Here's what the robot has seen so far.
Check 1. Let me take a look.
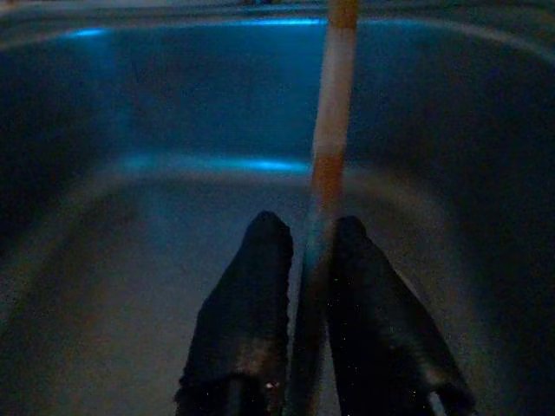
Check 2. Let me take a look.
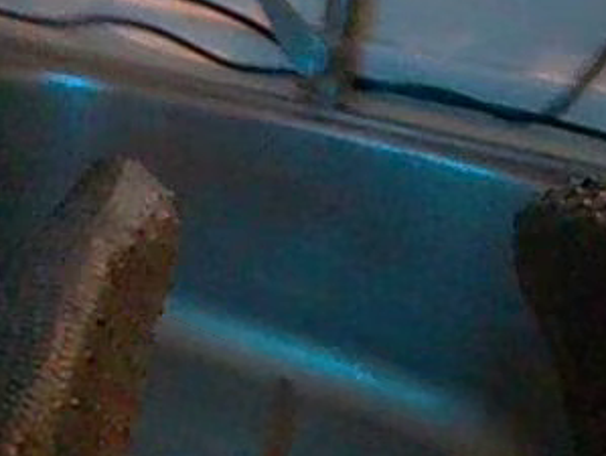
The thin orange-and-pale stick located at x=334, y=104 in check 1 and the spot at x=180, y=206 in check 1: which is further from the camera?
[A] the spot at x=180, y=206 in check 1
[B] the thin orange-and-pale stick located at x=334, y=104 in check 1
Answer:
A
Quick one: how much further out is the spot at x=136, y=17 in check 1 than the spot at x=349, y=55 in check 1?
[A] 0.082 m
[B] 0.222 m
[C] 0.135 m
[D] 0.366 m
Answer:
B
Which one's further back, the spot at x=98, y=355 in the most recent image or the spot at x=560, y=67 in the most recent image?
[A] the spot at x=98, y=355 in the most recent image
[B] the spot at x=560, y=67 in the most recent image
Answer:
B
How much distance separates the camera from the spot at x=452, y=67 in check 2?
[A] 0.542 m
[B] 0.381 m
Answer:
A
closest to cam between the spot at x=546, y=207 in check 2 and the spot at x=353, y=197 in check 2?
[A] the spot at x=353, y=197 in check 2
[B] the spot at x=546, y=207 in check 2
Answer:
B
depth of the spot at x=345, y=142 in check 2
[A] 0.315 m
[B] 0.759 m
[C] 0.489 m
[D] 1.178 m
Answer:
C
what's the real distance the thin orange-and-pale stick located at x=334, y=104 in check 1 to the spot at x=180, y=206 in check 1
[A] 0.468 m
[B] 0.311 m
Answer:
B
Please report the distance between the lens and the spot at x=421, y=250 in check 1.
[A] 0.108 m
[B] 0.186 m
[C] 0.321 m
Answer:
C
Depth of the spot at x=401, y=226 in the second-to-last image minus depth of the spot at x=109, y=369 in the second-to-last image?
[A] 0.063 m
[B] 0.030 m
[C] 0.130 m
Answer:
A
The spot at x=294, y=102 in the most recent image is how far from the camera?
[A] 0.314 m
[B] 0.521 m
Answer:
B
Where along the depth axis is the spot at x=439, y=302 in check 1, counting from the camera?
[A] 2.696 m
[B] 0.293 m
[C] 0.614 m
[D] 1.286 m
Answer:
B
